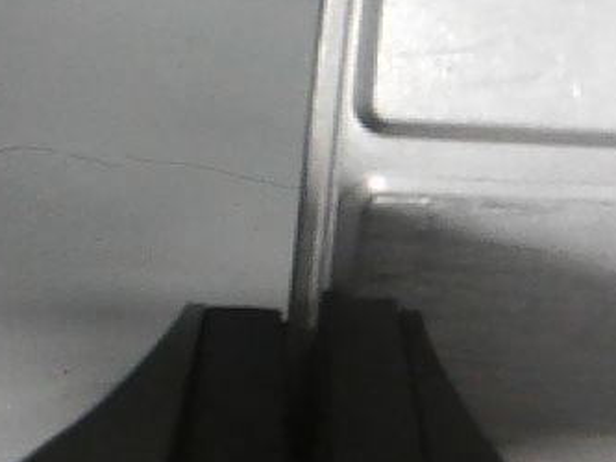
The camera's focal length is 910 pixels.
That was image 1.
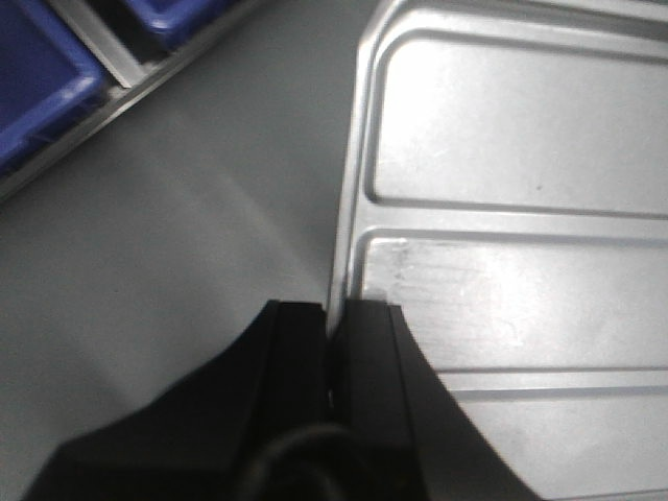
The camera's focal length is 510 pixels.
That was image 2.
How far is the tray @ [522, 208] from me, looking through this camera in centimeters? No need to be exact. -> Roughly 14 cm
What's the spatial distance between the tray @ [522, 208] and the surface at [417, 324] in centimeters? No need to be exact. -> Roughly 4 cm
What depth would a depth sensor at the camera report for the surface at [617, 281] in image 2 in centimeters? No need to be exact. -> Roughly 15 cm
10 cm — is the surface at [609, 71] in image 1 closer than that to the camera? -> No
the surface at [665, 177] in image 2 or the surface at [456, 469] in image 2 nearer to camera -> The surface at [456, 469] in image 2
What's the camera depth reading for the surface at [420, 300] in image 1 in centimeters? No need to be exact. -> Roughly 14 cm
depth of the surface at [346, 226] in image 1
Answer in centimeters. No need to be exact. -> Roughly 13 cm
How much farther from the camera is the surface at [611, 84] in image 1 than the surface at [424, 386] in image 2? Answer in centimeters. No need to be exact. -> 5 cm
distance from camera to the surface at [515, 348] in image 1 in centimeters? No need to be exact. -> Roughly 15 cm
